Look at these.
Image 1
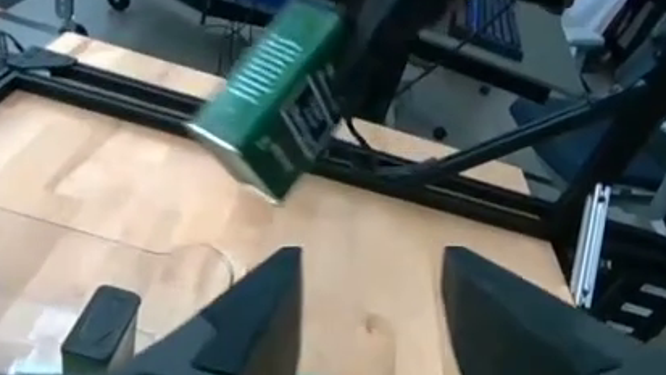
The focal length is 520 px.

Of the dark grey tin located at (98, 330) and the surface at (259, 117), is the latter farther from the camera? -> no
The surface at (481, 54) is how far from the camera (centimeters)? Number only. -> 107.7
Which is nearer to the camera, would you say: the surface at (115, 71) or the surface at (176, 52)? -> surface at (115, 71)
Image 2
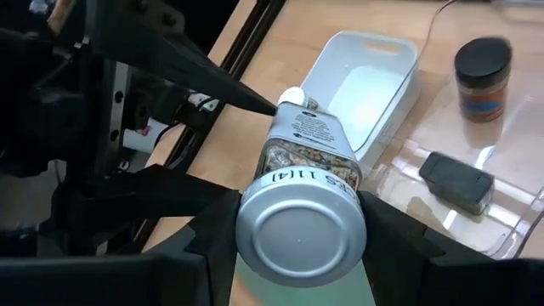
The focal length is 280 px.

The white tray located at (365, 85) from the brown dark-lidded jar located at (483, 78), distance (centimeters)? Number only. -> 19.8
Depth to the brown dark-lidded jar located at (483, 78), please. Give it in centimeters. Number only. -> 25.9
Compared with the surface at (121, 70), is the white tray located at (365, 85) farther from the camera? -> yes
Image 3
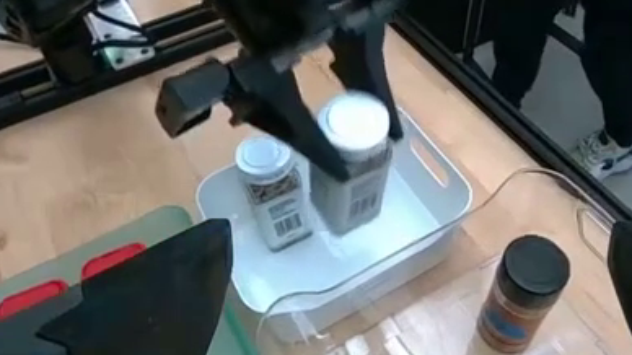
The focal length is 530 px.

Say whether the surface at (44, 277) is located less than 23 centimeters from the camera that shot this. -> no
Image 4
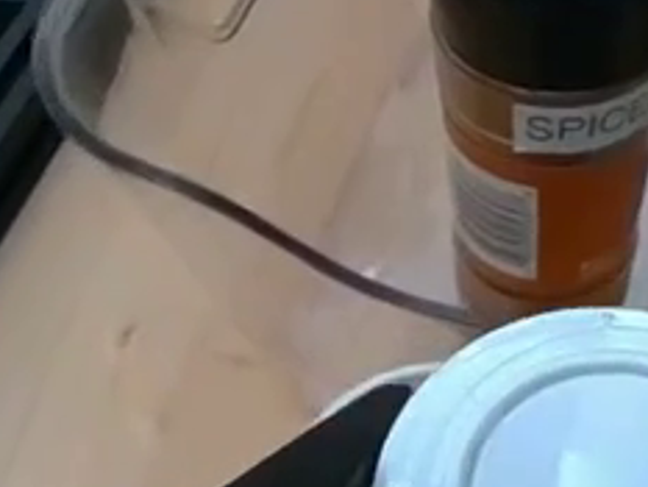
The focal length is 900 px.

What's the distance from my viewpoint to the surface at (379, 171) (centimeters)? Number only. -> 25.8
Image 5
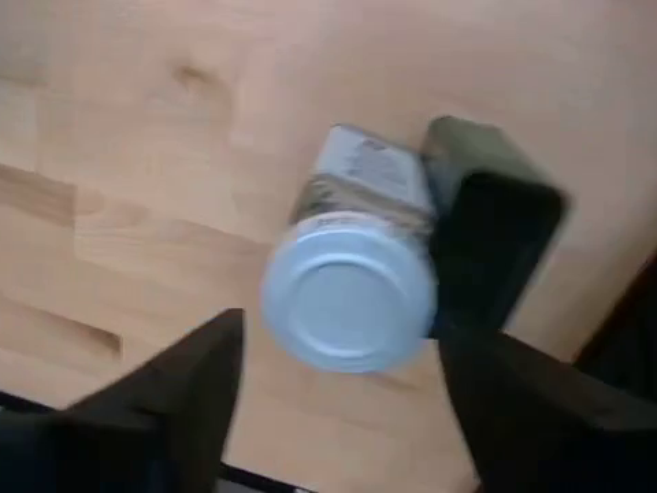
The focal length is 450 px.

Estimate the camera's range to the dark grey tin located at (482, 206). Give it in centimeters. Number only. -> 12.6
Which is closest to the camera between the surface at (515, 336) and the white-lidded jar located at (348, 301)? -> white-lidded jar located at (348, 301)
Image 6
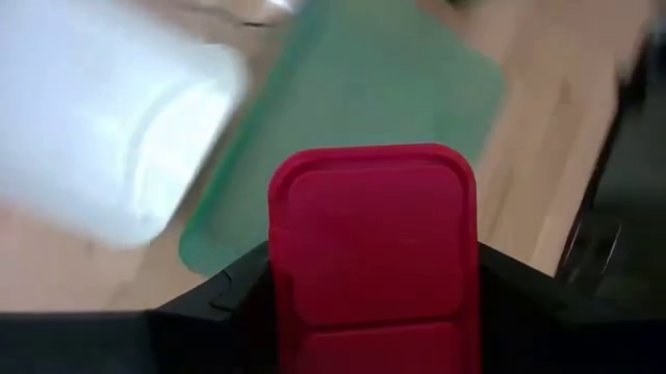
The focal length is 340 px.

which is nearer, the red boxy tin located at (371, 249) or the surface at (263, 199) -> red boxy tin located at (371, 249)
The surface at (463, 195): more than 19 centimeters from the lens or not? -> no
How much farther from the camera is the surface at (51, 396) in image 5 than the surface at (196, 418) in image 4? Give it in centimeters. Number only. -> 8.4
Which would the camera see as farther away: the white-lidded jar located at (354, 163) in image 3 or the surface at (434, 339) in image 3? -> surface at (434, 339) in image 3
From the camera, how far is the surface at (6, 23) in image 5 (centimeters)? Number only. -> 19.4
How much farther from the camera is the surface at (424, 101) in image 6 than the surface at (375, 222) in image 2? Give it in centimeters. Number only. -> 26.8
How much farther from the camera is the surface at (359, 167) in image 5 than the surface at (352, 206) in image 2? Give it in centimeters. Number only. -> 7.0
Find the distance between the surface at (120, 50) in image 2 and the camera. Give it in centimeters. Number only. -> 11.3
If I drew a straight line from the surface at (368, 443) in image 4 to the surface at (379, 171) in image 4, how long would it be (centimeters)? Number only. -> 17.6
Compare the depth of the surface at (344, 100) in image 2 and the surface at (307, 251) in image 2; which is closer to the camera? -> surface at (307, 251) in image 2
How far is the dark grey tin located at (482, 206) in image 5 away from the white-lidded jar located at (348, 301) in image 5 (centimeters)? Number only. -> 4.7
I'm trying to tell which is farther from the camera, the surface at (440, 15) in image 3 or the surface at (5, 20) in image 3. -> surface at (440, 15) in image 3
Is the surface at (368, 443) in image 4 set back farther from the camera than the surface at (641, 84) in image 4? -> no
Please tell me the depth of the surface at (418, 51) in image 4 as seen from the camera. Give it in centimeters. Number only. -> 28.1
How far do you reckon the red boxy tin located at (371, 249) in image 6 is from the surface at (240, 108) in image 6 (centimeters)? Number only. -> 25.2
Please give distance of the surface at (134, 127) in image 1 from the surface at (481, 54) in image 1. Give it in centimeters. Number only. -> 73.0
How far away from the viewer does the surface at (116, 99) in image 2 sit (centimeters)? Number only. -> 14.0
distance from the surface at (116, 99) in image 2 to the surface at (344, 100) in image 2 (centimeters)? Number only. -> 38.4
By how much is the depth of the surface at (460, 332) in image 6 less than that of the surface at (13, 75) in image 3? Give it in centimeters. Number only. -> 58.7
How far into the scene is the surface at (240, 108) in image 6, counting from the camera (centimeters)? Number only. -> 29.3
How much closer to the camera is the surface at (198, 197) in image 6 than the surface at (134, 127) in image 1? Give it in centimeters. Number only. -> 35.9
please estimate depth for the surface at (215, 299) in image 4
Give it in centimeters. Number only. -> 24.3
